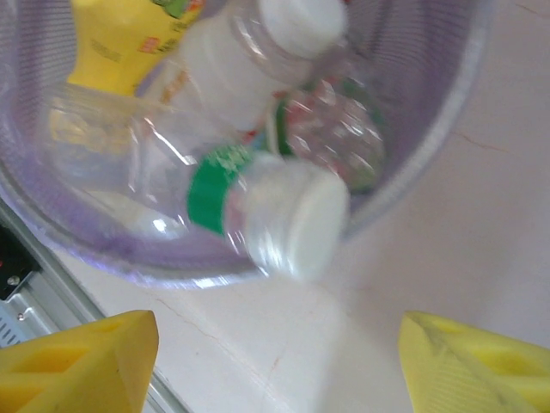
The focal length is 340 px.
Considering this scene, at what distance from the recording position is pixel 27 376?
6.0 cm

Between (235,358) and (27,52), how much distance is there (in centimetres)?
36.7

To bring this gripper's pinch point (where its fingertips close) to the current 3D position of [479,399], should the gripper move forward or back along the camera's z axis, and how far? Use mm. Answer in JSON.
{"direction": "back", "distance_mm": 35}

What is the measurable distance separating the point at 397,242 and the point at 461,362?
0.353 m

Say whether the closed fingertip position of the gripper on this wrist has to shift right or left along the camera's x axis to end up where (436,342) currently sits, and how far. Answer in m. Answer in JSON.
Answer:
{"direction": "right", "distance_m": 0.035}

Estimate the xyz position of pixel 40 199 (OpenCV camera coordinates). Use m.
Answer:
(-0.118, -0.004, 0.170)

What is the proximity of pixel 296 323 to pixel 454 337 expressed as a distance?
1.160 feet

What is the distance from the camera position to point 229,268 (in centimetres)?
14.7

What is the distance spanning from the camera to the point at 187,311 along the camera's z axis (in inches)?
16.92

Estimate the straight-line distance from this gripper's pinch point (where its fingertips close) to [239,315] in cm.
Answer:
34.4

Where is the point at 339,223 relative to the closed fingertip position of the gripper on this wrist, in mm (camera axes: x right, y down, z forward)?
(22, -28, 25)

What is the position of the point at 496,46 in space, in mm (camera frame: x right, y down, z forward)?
(267, -192, 400)

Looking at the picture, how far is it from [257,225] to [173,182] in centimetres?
5.2

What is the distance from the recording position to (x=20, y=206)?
0.535 ft

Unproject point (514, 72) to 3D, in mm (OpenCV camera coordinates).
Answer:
(285, -158, 395)

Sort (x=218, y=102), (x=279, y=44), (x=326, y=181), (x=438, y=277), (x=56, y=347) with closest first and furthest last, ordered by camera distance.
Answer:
(x=56, y=347) < (x=326, y=181) < (x=279, y=44) < (x=218, y=102) < (x=438, y=277)

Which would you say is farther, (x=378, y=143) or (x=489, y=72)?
(x=489, y=72)

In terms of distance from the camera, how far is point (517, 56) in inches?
15.59

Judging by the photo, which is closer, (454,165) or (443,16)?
(443,16)

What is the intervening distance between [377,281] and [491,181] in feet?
0.580

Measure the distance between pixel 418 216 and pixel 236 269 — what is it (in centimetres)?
31.6

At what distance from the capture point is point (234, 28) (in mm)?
156

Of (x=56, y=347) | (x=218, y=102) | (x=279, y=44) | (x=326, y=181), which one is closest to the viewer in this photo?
(x=56, y=347)

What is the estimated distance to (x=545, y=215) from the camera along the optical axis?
0.378 meters

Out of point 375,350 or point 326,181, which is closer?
point 326,181

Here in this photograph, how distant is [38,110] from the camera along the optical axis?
199 mm

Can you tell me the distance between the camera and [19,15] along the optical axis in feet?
0.667
